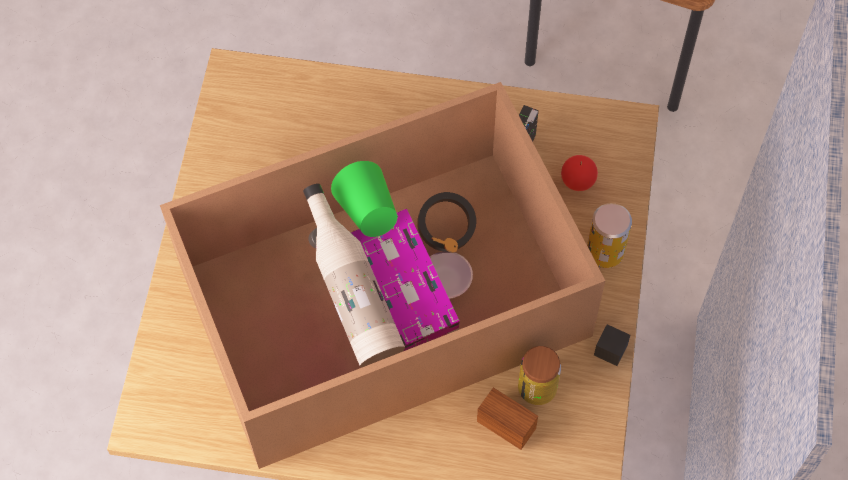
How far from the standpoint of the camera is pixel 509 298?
2629 millimetres

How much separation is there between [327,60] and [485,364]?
5.276 feet

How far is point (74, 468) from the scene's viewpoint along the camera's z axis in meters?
3.44

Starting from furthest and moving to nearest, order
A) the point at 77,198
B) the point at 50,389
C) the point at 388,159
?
the point at 77,198 → the point at 50,389 → the point at 388,159

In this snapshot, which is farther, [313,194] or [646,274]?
[646,274]

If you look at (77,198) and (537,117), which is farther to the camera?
(77,198)

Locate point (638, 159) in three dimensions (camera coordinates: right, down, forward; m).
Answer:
(0.384, -0.144, 2.755)

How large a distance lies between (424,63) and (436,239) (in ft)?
4.60

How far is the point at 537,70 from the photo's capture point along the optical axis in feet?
12.84

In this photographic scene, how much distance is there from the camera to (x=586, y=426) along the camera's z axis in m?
2.53

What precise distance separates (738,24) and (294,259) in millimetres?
1770

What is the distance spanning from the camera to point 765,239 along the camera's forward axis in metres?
2.67

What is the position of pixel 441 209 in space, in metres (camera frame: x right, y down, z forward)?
(0.031, -0.054, 2.708)

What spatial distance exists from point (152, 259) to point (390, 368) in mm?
1459

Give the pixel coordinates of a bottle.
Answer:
(352, 285)

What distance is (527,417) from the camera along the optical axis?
2.47 m

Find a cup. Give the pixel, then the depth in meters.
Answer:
[365,197], 2.460 meters

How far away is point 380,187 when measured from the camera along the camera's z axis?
2.48m

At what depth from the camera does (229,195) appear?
2505mm
